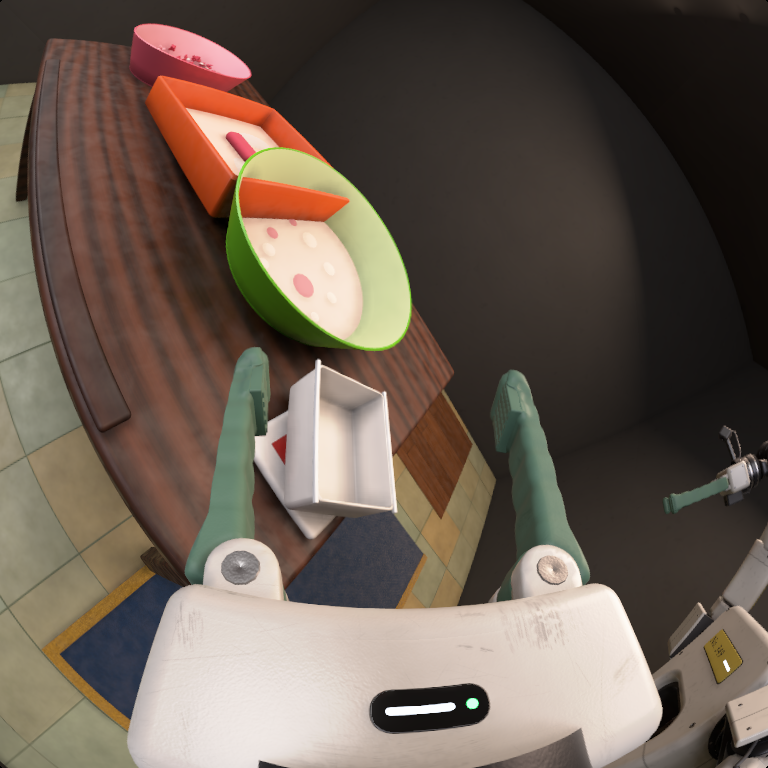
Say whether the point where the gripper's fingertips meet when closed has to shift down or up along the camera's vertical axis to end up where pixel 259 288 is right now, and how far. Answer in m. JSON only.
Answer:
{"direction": "up", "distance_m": 0.144}

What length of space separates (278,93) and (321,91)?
0.560 meters

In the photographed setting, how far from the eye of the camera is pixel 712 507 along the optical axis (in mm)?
963

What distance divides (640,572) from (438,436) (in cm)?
158.2

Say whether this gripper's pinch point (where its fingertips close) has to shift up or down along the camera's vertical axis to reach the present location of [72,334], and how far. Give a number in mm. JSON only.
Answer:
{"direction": "up", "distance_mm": 60}

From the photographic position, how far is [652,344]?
70.16 inches

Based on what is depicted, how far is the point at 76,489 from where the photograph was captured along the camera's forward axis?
61.1cm

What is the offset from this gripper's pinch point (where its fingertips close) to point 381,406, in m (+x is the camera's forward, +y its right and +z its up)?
(0.371, -0.005, -0.038)

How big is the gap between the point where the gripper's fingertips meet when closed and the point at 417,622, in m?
0.137

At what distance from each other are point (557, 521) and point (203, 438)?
41.7 centimetres

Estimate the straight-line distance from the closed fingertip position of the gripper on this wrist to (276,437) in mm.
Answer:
327

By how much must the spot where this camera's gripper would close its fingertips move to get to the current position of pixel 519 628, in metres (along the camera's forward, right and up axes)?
(-0.132, 0.025, -0.045)

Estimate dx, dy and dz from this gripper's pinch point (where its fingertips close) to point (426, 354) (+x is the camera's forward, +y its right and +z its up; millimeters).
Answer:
(819, 130, 91)

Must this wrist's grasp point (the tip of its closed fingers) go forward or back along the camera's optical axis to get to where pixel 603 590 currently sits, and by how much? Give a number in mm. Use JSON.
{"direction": "back", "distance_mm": 126}

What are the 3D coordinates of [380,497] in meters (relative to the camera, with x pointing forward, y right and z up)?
(0.477, -0.005, -0.173)

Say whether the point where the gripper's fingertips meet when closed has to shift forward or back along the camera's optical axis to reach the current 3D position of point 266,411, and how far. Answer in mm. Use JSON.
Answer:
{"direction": "back", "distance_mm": 29}

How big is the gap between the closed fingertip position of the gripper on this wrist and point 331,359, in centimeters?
48.6

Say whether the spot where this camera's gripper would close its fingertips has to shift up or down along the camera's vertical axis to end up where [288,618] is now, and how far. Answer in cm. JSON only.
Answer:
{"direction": "down", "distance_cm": 4.1}

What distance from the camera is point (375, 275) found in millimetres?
797

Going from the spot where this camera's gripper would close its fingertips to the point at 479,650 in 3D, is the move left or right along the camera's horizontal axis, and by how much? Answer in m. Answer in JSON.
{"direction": "right", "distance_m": 0.016}
